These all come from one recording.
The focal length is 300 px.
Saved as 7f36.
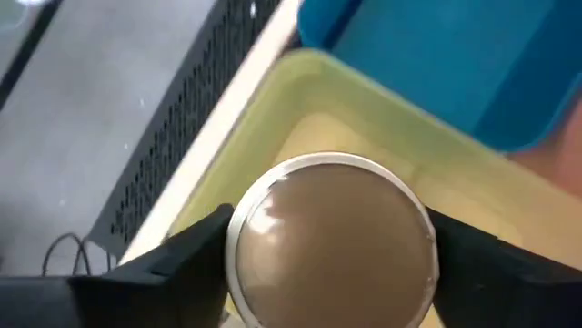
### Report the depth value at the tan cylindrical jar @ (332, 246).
88 mm

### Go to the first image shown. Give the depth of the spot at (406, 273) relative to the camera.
87 mm

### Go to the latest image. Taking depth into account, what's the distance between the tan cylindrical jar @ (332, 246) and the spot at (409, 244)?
23 mm

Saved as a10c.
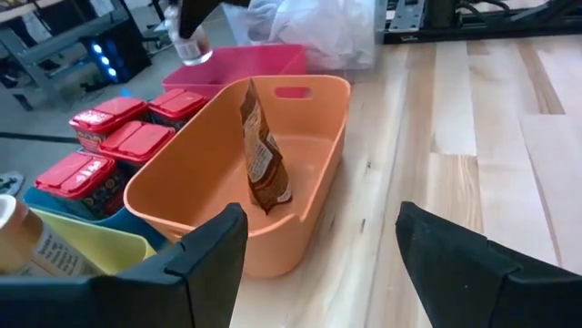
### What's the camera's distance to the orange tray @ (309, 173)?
338 mm

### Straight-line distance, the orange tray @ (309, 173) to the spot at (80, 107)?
3315 mm

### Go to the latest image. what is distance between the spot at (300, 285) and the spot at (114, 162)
204 mm

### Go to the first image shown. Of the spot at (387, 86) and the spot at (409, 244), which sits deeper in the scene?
The spot at (387, 86)

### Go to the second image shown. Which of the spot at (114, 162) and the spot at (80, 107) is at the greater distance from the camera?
The spot at (80, 107)

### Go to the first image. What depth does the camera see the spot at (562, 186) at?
185 mm

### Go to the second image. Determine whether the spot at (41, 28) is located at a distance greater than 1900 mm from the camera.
Yep

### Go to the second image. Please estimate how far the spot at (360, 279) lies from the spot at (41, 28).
3919 mm

